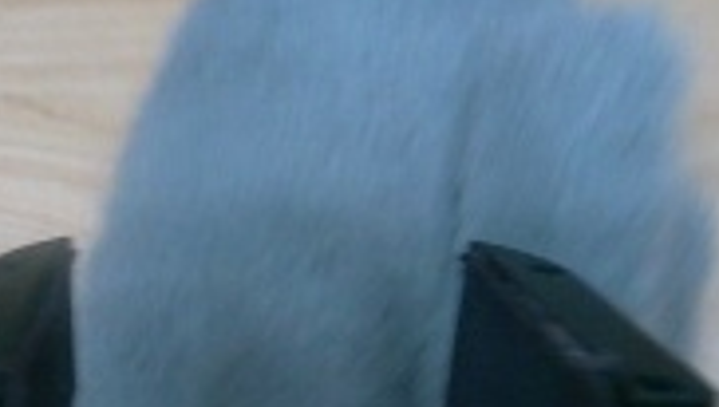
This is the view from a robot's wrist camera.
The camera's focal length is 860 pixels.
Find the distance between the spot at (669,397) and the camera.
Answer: approximately 7.5 centimetres
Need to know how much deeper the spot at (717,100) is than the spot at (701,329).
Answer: approximately 3.4 centimetres
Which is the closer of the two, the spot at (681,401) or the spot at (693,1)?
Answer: the spot at (681,401)
